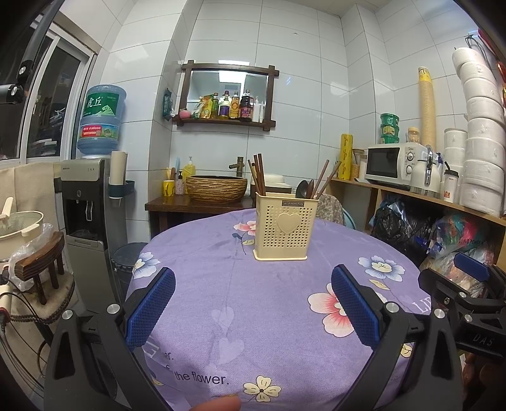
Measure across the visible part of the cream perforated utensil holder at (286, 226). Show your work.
Physical span: about 13.4 cm
Edge pixels: (256, 225), (312, 229)
Apparent span = sqrt((312 - 256)^2 + (229 - 225)^2) = 56 px
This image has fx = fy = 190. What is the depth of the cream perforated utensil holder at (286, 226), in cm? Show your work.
Distance = focal length * physical span / apparent span = 190 * 13.4 / 56 = 45.5 cm
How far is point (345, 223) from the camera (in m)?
1.15
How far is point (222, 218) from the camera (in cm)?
75.9
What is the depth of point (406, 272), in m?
0.38
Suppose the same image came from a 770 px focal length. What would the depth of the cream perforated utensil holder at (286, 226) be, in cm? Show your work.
Distance = focal length * physical span / apparent span = 770 * 13.4 / 56 = 184.2 cm
